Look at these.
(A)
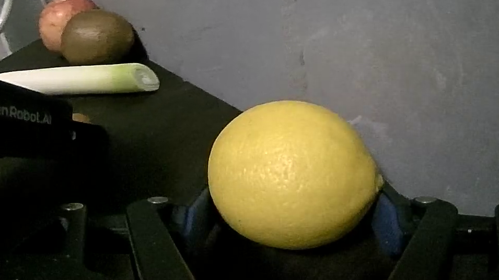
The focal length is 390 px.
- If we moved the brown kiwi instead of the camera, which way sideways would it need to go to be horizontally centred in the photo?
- right
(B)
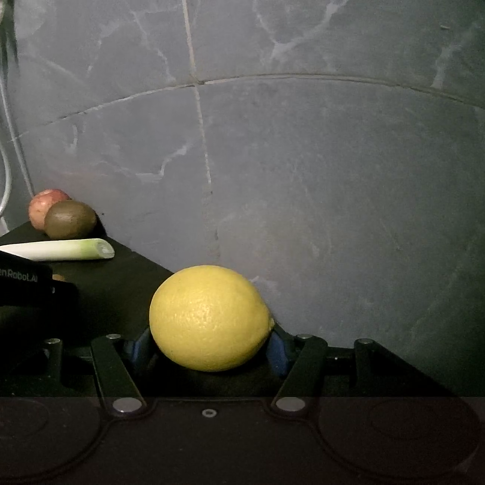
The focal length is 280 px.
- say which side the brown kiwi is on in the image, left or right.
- left
